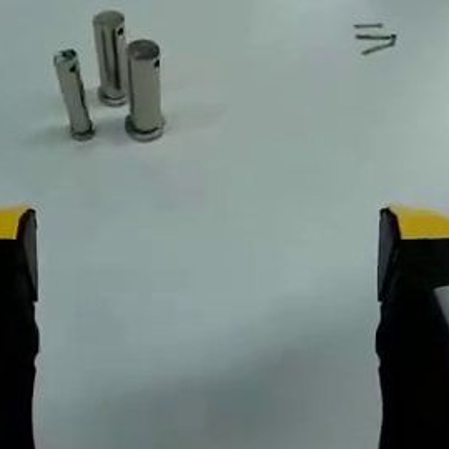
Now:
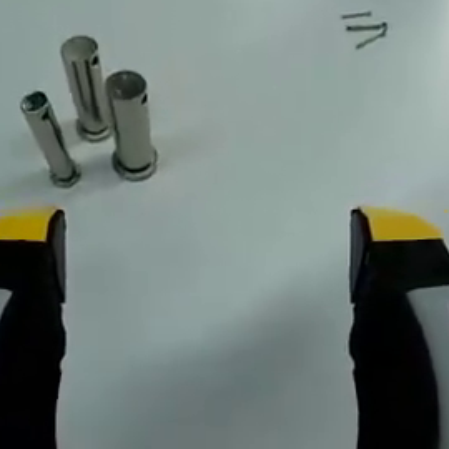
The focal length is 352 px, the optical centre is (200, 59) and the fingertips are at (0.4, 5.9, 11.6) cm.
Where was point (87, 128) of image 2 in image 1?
[107, 95]
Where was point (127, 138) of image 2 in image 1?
[140, 102]
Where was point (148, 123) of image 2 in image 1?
[159, 89]
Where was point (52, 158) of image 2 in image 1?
[73, 114]
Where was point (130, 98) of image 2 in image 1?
[145, 60]
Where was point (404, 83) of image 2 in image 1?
[408, 92]
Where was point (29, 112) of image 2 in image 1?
[59, 64]
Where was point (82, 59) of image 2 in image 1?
[110, 28]
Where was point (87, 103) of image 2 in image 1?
[110, 71]
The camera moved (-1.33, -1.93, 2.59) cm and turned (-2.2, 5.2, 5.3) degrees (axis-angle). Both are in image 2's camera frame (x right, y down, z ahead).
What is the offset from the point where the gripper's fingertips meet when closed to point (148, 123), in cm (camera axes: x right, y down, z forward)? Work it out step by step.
Same point in image 1: (159, 89)
Lens distortion: small
With the camera's turn undone = (159, 89) rotated by (2.2, -5.2, -5.3) degrees = (129, 81)
Parallax in y = 81 − 123 = -42 px
Pixels from centre = 81 − 59 = 22 px
Depth = (focal length × move down − pixels from centre × move ahead) ÷ parallax = (352 × (-1.93) − 22 × 2.59) ÷ (-42) = (-679.36 − 56.98) ÷ (-42) = -736.34 ÷ (-42) = 17.5 cm
Right of the camera = (x − centre x) × depth ÷ focal length = (148 − 200) × 17.5 ÷ 352 = -2.6 cm
Down from the camera = (y − centre y) × depth ÷ focal length = (123 − 59) × 17.5 ÷ 352 = 3.2 cm
From the fingertips = (right, down, depth) − fingertips = (-2.6, 3.2, 17.5) − (0.4, 5.9, 11.6) = (-3.0, -2.7, 5.9) cm
If I closed now, would that point be between the fingertips? no
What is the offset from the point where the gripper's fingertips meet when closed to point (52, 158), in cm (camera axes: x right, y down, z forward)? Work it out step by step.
Same point in image 1: (73, 114)
Lens distortion: too large to triangulate
Depth ≈ 16.4 cm
Right of the camera ≈ -7.6 cm
Down from the camera ≈ 5.1 cm
From the fingertips = (right, down, depth) − fingertips = (-7.6, 5.1, 16.4) − (0.4, 5.9, 11.6) = (-8.0, -0.8, 4.8) cm
If I closed now, would that point be between the fingertips? no
